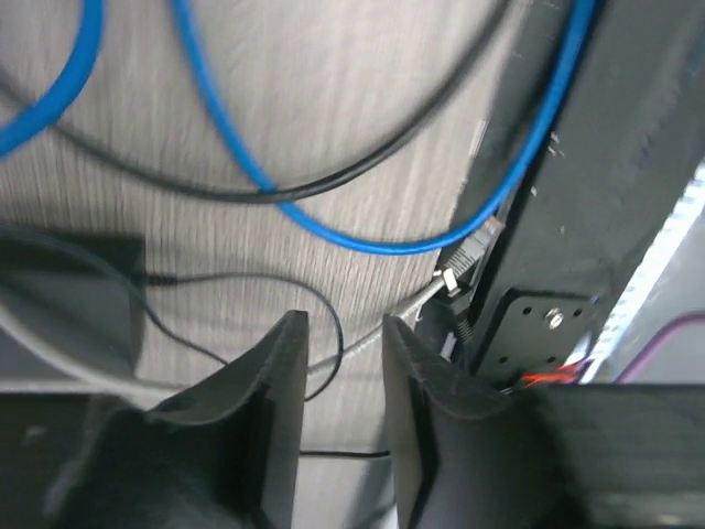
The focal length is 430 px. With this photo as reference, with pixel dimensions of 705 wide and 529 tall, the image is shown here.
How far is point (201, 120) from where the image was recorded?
0.178 meters

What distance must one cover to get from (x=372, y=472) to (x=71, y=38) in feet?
1.056

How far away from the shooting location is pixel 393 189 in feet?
0.708

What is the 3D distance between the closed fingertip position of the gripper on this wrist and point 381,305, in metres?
0.105

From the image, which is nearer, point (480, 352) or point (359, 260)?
point (359, 260)

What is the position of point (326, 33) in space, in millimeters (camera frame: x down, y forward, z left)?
(-94, 173, 11)

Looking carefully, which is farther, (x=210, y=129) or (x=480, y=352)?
(x=480, y=352)

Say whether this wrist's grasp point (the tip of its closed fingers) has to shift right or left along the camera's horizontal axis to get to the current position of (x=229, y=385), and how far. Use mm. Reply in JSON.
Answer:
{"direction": "left", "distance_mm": 20}

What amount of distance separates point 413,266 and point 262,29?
0.453ft

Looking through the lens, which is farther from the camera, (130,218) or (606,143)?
(606,143)

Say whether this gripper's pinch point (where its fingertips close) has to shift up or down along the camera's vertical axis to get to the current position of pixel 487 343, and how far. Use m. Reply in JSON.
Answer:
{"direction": "down", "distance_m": 0.033}

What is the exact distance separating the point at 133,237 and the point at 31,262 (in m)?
0.042

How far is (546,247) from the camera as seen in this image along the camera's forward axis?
0.257 meters

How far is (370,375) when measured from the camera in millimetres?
279

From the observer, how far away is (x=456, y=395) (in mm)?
77

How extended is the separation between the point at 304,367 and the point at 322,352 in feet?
0.457

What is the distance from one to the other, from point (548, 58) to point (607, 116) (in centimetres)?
4.8

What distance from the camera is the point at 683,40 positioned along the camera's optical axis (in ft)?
0.689

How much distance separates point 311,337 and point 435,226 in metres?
0.095

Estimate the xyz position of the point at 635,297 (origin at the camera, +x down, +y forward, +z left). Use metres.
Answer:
(0.021, 0.297, -0.195)

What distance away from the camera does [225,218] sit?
203 mm

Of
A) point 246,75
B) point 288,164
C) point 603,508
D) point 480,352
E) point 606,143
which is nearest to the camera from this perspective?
point 603,508

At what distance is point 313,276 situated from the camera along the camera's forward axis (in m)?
0.231

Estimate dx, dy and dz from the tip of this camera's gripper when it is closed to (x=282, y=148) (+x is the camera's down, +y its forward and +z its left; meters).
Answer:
(-0.071, 0.043, 0.028)

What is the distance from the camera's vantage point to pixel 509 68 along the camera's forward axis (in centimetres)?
20.0

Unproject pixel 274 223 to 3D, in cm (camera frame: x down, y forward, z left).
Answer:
(-2.1, 21.0, 3.8)

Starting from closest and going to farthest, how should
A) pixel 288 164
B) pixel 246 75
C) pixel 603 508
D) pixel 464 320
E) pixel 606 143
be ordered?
pixel 603 508 → pixel 246 75 → pixel 288 164 → pixel 606 143 → pixel 464 320
